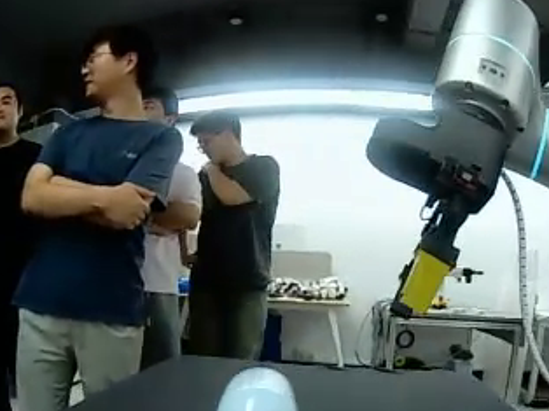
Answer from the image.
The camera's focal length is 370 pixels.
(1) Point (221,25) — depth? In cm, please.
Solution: 332 cm
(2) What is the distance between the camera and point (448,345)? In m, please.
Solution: 2.71 m
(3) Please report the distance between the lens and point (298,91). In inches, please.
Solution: 124 in
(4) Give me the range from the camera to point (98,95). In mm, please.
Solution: 914 mm
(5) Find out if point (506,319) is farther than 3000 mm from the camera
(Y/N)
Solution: N
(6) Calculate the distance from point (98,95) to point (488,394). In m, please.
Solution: 1.16 m
